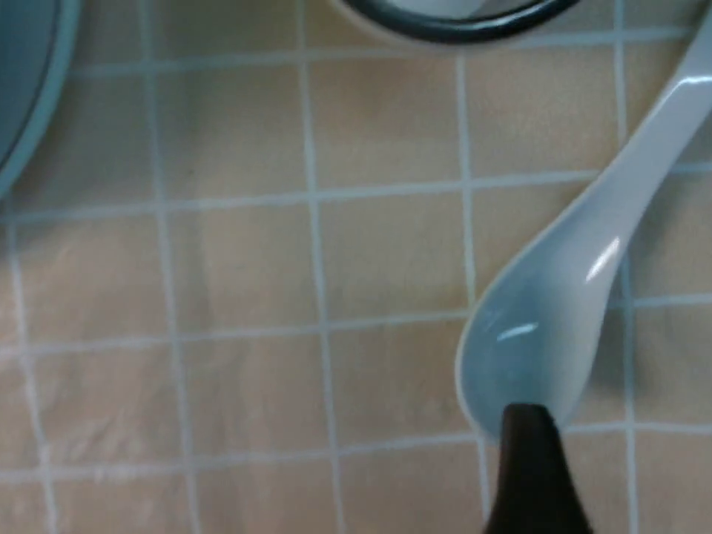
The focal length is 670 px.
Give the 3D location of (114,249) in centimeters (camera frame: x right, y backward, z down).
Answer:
(-7.5, -22.0, -0.5)

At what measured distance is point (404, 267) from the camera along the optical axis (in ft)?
0.694

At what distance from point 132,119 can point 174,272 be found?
0.159 feet

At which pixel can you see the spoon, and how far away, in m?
[595, 259], 0.199 m

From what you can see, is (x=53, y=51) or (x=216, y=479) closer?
(x=53, y=51)

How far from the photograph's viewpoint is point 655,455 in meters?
0.210

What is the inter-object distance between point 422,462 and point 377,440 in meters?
0.016

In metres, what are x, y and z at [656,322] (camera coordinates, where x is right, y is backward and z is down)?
(0.095, -0.205, 0.018)

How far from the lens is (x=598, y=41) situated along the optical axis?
198mm

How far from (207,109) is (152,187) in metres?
0.030

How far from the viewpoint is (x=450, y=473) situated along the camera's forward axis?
218 millimetres

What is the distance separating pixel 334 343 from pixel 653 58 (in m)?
0.131

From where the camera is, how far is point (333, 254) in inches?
8.40

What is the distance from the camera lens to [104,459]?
0.752 feet

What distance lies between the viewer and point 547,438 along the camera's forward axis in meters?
0.102

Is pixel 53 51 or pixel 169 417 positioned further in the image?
pixel 169 417

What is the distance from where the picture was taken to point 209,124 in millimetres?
212
